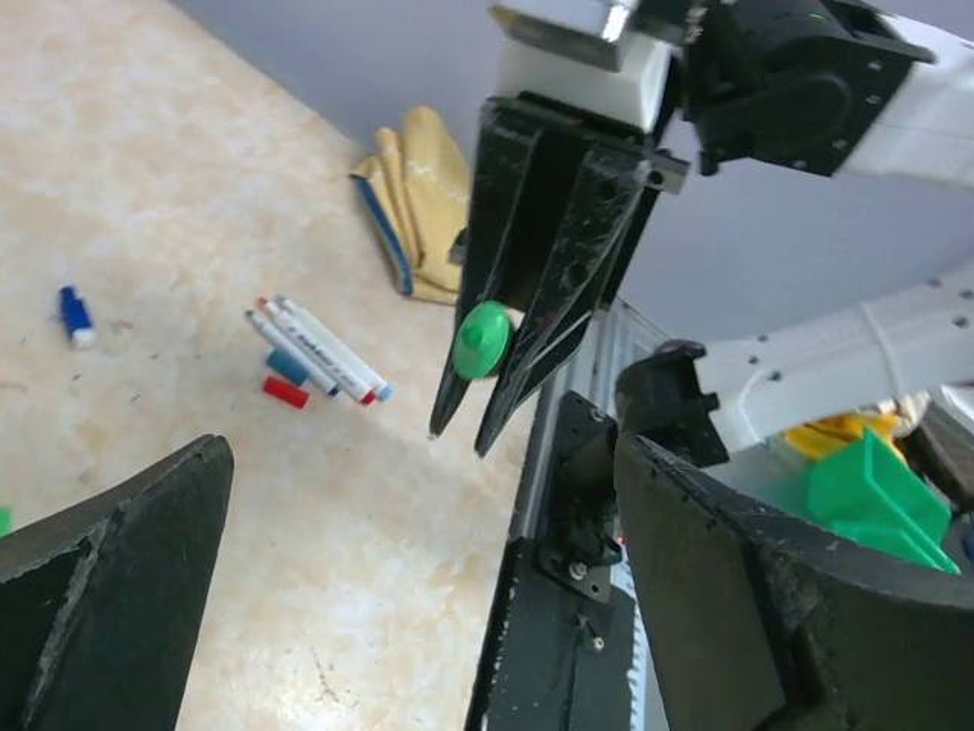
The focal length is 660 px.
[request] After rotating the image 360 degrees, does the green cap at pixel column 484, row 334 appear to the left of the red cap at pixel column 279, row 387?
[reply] No.
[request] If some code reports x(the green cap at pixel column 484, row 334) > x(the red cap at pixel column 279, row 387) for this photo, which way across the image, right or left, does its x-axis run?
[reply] Right.
